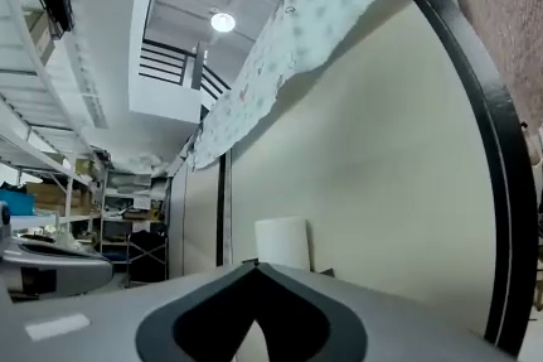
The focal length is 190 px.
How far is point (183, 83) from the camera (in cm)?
287.8
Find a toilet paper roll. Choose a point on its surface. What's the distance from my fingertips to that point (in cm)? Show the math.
Where the fingertips would meet: at (250, 259), depth ≈ 10.7 cm
Toilet paper roll: at (282, 242), depth ≈ 30.6 cm
Ahead = object depth - fingertip depth = 30.6 - 10.7 = 19.9 cm
Right of the fingertips ≈ 4.2 cm
Down from the fingertips ≈ 6.8 cm
Total distance = √(ahead² + right² + down²) = √(19.9² + 4.2² + 6.8²) = 21.4 cm
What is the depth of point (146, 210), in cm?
298.5
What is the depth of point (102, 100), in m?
2.061
